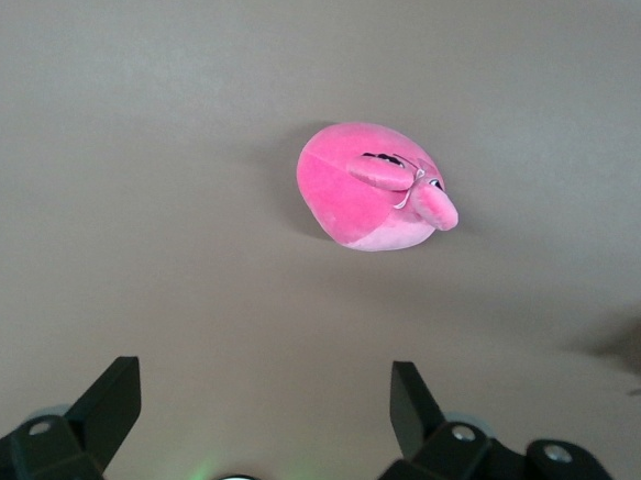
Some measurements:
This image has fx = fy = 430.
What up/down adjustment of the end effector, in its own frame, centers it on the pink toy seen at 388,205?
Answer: In the tool frame, the up-or-down offset from the tool line to the pink toy seen at 388,205 is 5.9 cm up.
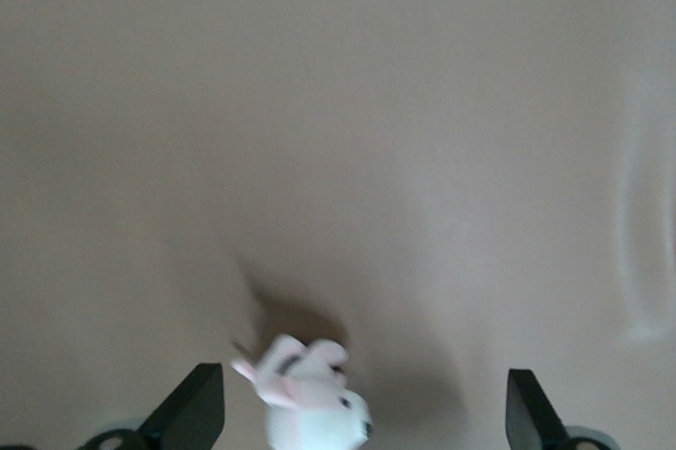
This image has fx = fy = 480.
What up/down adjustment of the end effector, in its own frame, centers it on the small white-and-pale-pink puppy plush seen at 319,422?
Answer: In the tool frame, the up-or-down offset from the tool line to the small white-and-pale-pink puppy plush seen at 319,422 is 18.5 cm down.
